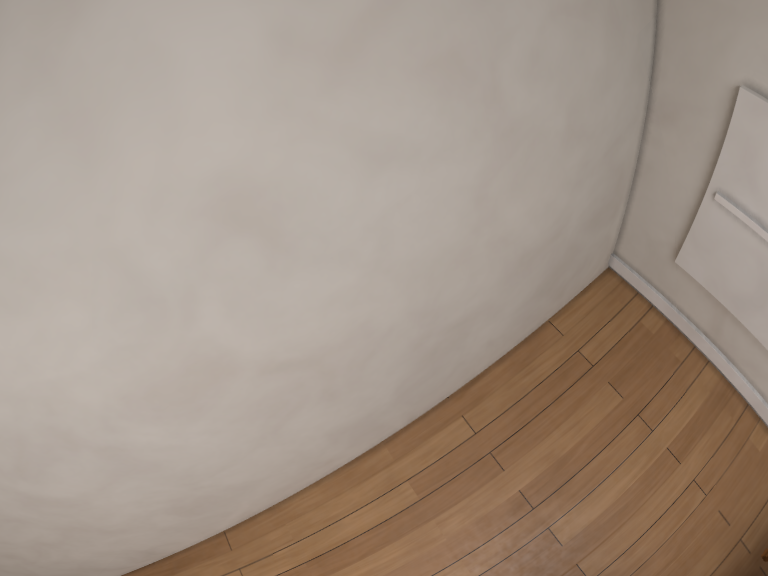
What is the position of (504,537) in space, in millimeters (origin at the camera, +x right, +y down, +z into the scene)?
(595, 1233, 1489)

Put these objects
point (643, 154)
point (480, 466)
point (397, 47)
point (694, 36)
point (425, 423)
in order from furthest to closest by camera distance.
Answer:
point (425, 423) > point (480, 466) > point (643, 154) > point (694, 36) > point (397, 47)

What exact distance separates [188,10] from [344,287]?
762 millimetres

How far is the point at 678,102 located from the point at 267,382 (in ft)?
6.193

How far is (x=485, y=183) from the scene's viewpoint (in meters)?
1.023

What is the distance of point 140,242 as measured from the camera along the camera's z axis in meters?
0.619

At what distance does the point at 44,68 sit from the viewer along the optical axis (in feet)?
1.076

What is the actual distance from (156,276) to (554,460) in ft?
6.198

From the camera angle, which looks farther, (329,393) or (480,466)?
(480,466)

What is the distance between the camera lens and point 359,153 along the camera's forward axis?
0.759 metres

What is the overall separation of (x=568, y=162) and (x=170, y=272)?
1.276 m

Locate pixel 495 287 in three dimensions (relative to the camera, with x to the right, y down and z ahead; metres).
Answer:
(0.449, -0.002, 1.457)

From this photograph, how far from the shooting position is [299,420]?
1.356 metres

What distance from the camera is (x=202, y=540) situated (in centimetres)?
181.6

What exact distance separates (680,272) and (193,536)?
10.437ft

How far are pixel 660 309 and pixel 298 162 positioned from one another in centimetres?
218.1

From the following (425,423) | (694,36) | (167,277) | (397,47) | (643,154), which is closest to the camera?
(397,47)

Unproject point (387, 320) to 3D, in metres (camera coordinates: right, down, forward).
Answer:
(0.011, 0.106, 1.213)

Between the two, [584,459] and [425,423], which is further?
[425,423]

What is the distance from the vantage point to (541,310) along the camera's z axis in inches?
75.66

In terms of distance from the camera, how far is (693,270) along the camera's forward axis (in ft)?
4.592

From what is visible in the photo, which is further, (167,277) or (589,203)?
(589,203)

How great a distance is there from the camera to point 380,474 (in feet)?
6.088
